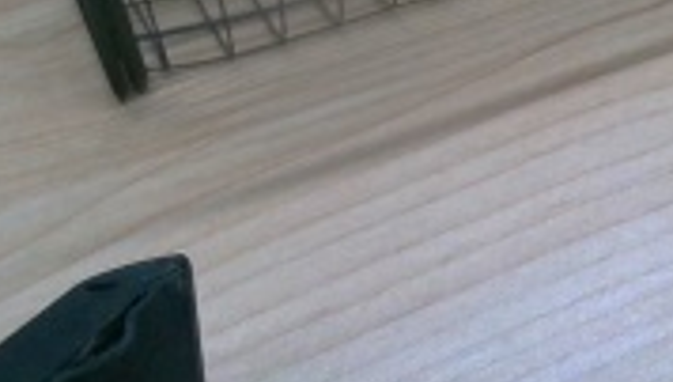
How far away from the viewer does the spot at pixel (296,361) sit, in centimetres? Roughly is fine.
approximately 14 cm
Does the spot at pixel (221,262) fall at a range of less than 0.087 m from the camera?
no
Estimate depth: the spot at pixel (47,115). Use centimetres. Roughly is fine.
approximately 18 cm
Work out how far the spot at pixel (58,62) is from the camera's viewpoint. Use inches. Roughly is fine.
approximately 8 in
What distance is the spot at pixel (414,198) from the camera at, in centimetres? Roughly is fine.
approximately 16 cm
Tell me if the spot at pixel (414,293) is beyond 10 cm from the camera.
yes
